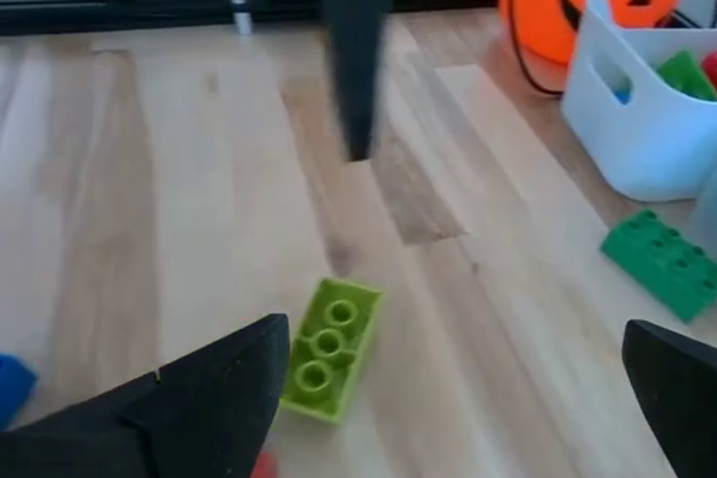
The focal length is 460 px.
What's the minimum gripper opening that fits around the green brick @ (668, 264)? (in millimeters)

34 millimeters.

